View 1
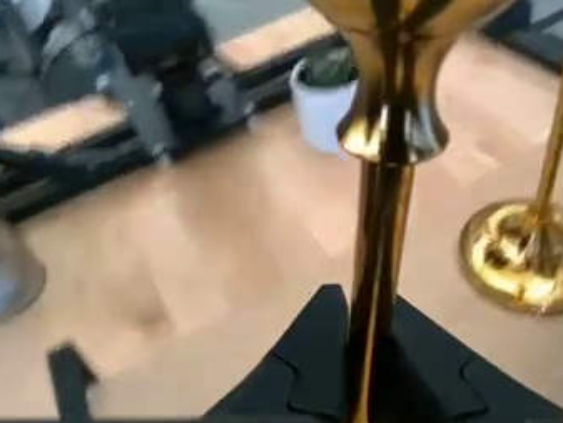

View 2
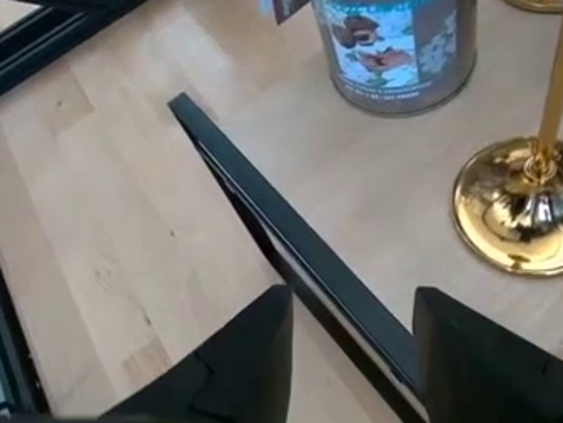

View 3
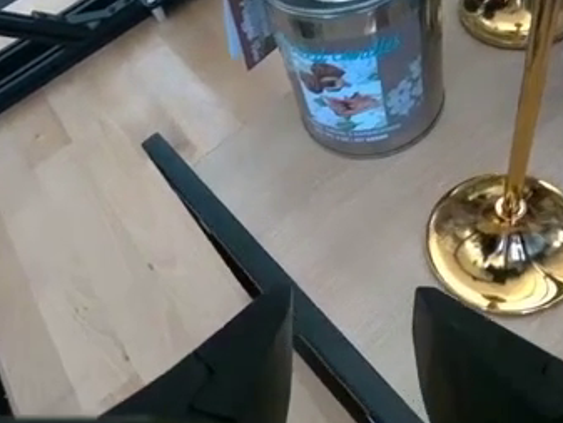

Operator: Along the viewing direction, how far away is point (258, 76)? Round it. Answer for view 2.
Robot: 51 centimetres or so.
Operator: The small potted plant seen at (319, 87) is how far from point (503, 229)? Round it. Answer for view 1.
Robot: It comes to 32 centimetres.
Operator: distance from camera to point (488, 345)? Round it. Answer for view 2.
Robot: Depth: 8 centimetres.
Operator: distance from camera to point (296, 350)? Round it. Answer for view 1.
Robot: About 8 centimetres.
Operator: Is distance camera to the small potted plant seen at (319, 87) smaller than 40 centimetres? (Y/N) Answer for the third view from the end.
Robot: N
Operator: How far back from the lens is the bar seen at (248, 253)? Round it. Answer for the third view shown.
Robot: It's about 22 centimetres away.
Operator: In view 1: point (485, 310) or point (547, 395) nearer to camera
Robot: Should be point (547, 395).
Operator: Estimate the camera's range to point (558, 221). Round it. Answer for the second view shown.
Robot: Close to 20 centimetres.
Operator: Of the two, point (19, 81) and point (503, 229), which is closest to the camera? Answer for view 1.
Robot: Point (503, 229) is the nearer one.
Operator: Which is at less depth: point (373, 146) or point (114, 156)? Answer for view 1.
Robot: Pretty sure it's point (373, 146).
